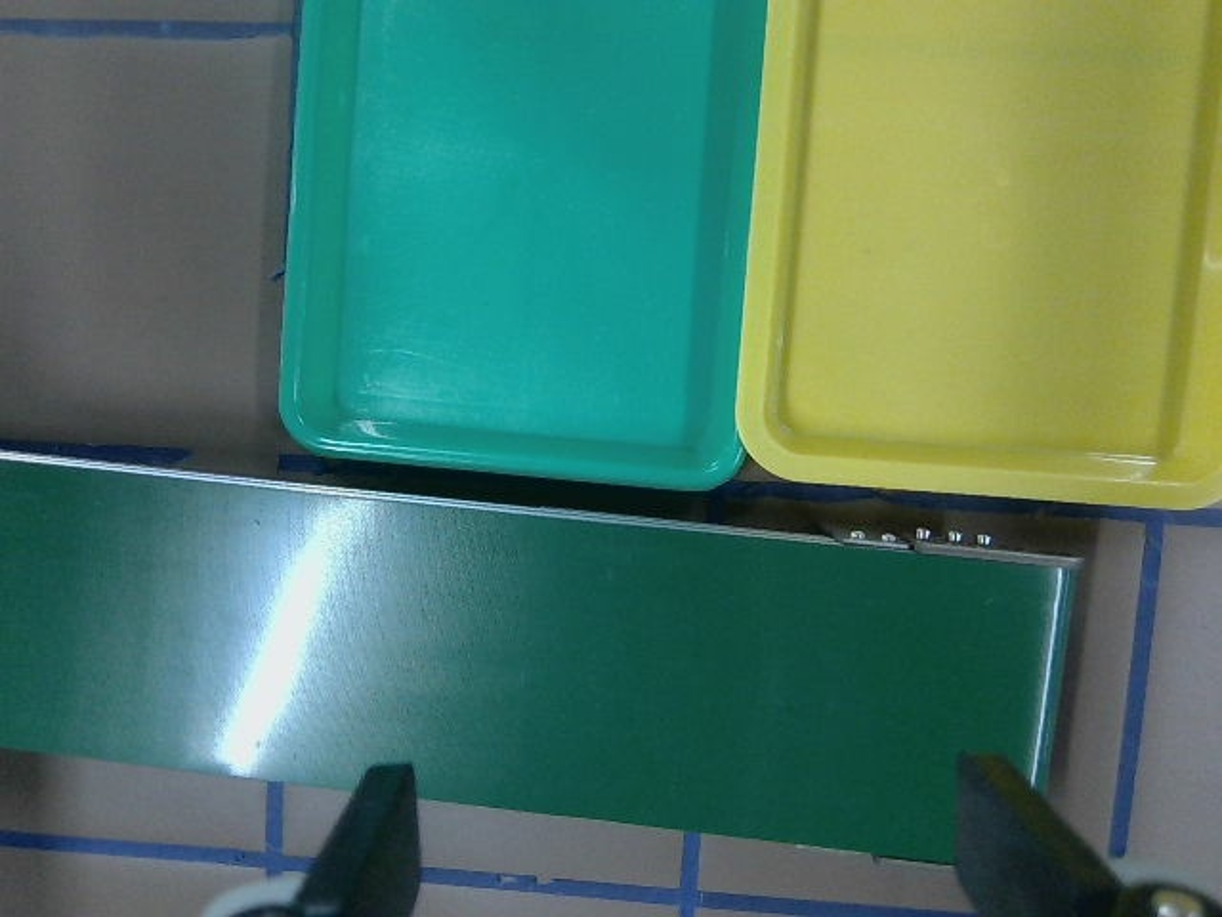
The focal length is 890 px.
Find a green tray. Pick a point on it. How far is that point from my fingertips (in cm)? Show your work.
Where the fingertips would meet: at (680, 778), depth ≈ 16.0 cm
Green tray: at (520, 218), depth ≈ 48.4 cm
Forward = object depth - fingertip depth = 48.4 - 16.0 = 32.4 cm
Right of the fingertips ≈ -6.3 cm
Down from the fingertips ≈ -18.8 cm
Distance = √(forward² + right² + down²) = √(32.4² + (-6.3)² + (-18.8)²) = 38.0 cm
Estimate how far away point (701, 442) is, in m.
0.486
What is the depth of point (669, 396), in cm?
48.7
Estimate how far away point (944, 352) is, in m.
0.477
